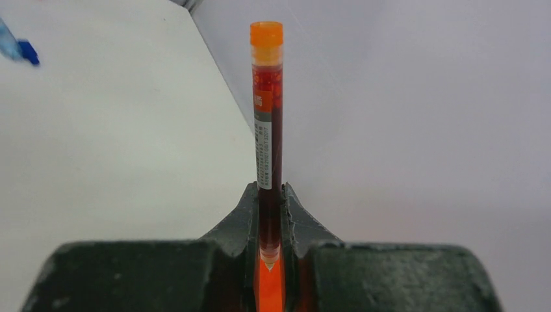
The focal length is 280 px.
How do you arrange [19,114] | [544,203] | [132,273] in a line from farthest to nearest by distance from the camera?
1. [544,203]
2. [19,114]
3. [132,273]

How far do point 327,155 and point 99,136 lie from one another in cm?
44.9

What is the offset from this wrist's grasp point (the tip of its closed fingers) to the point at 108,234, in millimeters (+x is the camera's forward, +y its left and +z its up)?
(179, 193, -74)

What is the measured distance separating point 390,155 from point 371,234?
6.96 inches

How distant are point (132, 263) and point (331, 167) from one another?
62.7 cm

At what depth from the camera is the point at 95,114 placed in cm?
39.9

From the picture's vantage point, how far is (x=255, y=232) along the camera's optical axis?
8.4 cm

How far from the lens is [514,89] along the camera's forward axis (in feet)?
1.567

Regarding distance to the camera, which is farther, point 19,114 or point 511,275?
point 511,275

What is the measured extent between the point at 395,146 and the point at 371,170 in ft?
0.230

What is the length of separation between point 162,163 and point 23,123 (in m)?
0.174

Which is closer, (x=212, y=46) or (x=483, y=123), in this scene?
(x=483, y=123)

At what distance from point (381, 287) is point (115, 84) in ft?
1.710

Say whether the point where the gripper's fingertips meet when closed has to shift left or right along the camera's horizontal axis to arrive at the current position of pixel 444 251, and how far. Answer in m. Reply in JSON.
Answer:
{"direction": "right", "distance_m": 0.023}

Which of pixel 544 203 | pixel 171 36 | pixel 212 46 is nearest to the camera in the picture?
pixel 544 203

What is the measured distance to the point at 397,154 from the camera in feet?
1.883

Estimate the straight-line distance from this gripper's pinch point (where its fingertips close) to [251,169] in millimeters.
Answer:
481

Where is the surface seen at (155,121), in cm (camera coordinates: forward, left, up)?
(48.1, 20.4, 6.0)

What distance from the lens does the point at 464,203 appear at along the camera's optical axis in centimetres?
52.3

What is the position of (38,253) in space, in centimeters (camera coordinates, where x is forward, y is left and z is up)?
(27.1, 23.0, -9.3)

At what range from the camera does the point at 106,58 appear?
0.471 m

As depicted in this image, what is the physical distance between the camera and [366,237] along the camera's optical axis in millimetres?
615

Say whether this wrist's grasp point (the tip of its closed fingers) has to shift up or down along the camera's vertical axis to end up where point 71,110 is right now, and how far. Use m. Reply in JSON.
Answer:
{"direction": "up", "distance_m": 0.080}

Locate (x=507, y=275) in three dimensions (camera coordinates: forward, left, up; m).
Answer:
(0.498, -0.417, -0.212)

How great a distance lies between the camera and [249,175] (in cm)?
61.0

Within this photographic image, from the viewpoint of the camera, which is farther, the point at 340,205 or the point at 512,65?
the point at 340,205

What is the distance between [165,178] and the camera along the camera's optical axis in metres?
0.435
